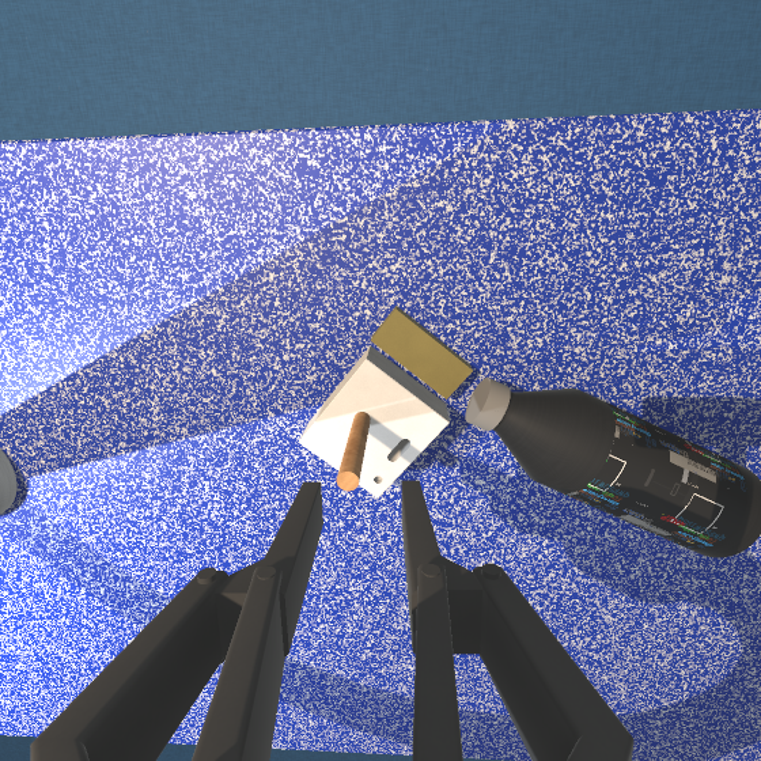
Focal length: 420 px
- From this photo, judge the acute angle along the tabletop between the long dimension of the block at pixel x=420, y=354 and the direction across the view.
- 38°
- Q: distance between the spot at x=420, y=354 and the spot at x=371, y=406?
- 46 millimetres
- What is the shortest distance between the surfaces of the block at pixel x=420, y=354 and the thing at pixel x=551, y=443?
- 8 millimetres
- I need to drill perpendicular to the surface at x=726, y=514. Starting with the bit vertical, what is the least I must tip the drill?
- 14°
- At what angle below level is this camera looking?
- 71°
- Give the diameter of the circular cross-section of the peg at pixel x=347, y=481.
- 11 millimetres
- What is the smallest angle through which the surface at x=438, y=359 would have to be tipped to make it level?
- 0°
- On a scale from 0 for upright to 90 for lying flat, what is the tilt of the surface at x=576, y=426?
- 46°
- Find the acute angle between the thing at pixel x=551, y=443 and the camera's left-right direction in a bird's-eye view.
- 24°
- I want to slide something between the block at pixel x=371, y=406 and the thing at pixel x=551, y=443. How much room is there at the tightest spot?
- 10 millimetres
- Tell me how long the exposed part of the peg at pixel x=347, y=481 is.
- 70 millimetres
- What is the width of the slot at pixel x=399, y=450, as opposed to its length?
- 7 millimetres
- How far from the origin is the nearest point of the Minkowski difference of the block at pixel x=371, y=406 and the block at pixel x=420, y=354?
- 6 millimetres
